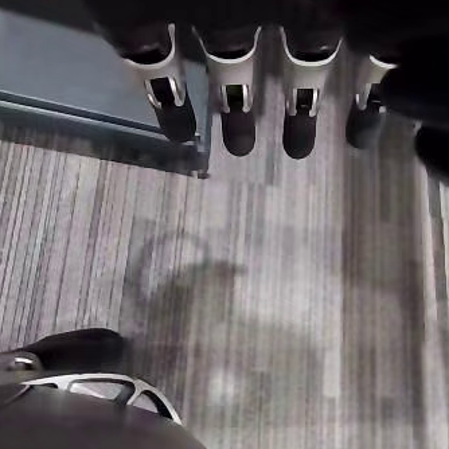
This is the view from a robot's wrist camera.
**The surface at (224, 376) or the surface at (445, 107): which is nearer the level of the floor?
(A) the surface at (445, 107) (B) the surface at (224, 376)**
B

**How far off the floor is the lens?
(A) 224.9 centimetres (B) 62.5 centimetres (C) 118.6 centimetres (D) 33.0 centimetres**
B

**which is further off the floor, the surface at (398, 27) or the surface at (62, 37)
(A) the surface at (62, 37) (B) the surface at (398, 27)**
B

